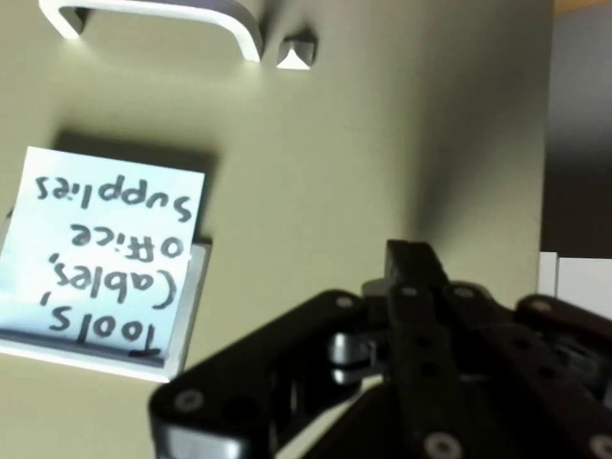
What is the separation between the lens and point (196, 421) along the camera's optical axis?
0.268 feet

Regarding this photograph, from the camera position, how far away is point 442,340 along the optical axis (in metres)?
0.097

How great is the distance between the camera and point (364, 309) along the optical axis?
12.1 cm

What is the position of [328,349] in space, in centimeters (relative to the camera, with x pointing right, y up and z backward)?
(0.6, -3.0, -11.7)

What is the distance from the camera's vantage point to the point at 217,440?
8.4 cm

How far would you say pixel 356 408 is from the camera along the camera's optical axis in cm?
8.8

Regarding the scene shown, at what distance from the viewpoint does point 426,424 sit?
72mm

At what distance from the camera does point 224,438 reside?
8.5 centimetres

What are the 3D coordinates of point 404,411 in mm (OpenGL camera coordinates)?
(16, -29, -75)

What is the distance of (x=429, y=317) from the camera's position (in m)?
0.110

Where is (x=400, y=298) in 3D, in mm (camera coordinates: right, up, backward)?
(25, -18, -122)

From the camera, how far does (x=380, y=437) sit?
0.080m
